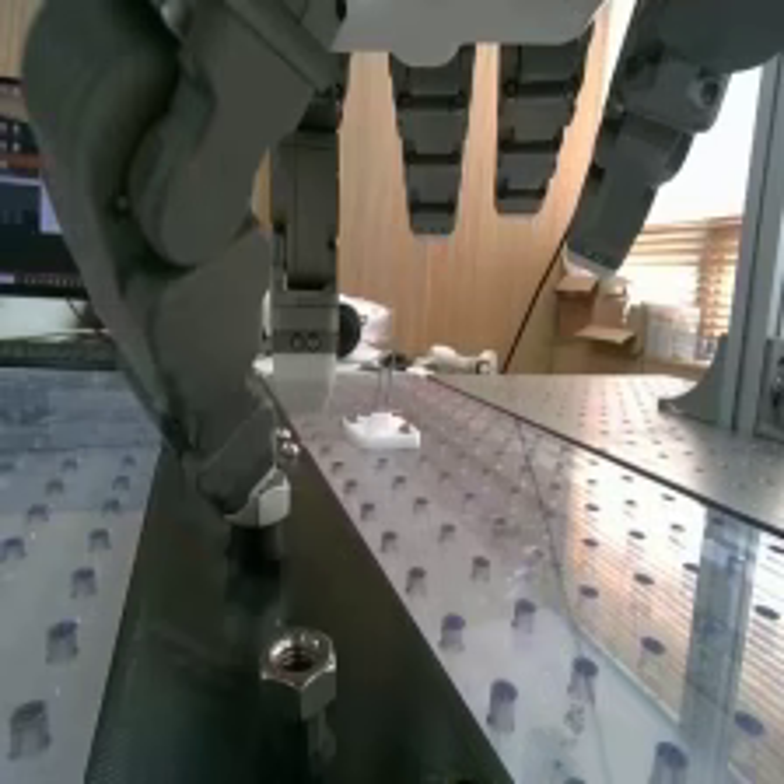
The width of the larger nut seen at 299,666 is 0.012 m.
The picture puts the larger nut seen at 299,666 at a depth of 0.088 m.
